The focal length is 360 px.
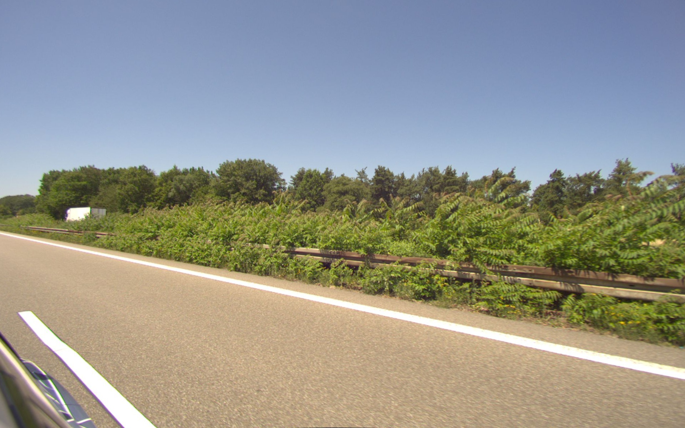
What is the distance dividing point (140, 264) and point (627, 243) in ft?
40.2

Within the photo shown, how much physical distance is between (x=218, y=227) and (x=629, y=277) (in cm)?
1030

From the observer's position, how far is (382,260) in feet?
24.3

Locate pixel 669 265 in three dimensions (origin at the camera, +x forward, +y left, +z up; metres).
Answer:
(4.60, -4.29, -0.66)

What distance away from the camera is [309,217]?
9.71 meters

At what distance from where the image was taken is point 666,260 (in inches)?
183

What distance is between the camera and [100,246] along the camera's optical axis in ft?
59.4

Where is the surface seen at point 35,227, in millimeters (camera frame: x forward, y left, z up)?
(32192, 27244, -1309)

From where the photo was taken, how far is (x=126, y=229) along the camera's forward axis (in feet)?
54.9

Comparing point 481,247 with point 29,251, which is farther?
point 29,251

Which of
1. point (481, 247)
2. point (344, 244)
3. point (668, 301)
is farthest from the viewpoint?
point (344, 244)

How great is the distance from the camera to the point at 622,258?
4.82 metres

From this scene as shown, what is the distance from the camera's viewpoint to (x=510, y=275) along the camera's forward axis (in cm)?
565

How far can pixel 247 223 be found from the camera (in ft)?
36.4

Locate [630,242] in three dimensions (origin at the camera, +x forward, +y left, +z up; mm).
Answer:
(5250, -4320, -427)

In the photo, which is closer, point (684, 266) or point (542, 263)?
point (684, 266)

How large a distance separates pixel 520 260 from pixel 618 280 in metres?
1.26

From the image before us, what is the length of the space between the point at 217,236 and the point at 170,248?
8.26ft

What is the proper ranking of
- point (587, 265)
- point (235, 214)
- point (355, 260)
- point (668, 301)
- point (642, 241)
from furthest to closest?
point (235, 214) > point (355, 260) > point (587, 265) > point (642, 241) > point (668, 301)

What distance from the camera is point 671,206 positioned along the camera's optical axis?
5367 mm

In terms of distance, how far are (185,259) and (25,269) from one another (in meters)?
4.35

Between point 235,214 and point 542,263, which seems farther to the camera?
point 235,214

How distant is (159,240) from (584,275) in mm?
12850
